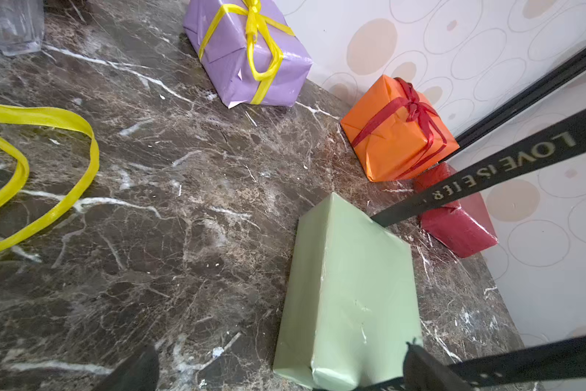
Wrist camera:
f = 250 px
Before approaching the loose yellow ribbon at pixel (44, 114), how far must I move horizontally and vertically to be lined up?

Left by 7.5 in, up by 2.7 in.

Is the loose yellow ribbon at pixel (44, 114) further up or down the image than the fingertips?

Up.

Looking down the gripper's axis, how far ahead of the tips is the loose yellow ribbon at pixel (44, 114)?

6.0 in.

